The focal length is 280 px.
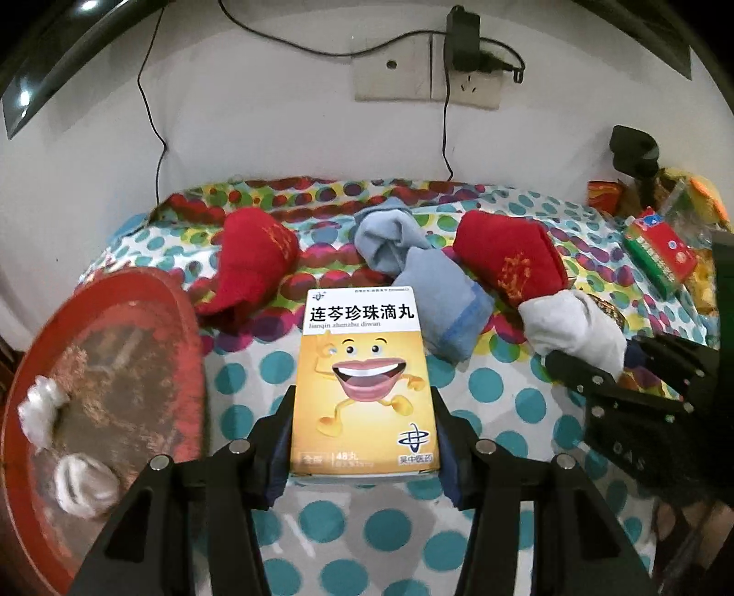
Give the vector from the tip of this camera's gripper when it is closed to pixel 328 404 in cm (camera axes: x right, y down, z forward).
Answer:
(-1.2, -0.4, -3.6)

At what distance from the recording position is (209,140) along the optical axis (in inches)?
10.40

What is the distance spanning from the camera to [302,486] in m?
0.129

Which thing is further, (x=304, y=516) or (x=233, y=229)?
(x=233, y=229)

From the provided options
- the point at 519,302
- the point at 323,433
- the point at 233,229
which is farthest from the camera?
the point at 233,229

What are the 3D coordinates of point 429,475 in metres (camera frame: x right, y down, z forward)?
(0.023, 0.054, 0.082)

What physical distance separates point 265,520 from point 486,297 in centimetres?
19.6

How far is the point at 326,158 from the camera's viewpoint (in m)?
0.301

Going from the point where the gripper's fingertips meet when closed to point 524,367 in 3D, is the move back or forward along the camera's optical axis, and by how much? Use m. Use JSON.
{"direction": "forward", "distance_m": 0.035}

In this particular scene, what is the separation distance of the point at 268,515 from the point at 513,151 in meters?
0.433

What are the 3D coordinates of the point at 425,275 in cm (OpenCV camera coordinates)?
(4.0, -2.5, 17.1)

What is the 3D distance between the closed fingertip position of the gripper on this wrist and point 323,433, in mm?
45

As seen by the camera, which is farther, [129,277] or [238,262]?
[129,277]

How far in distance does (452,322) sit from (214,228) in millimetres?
290

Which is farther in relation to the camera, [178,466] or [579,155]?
[579,155]

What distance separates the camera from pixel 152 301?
218 millimetres

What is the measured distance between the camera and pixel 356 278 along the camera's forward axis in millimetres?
225

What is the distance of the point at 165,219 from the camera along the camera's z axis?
0.289 metres

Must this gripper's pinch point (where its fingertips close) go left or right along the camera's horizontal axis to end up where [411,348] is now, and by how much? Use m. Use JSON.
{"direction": "right", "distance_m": 0.019}

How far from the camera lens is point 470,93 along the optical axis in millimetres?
223

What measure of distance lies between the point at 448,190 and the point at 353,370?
0.292 m

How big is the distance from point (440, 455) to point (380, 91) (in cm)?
32.6

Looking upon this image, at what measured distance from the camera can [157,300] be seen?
0.216 metres

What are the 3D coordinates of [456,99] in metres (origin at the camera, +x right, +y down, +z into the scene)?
(0.106, -0.242, 0.233)

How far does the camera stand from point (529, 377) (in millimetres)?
160

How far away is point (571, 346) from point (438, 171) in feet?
0.892

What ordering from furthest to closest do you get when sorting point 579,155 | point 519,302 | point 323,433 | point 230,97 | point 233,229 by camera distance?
point 579,155 > point 230,97 > point 233,229 > point 519,302 > point 323,433
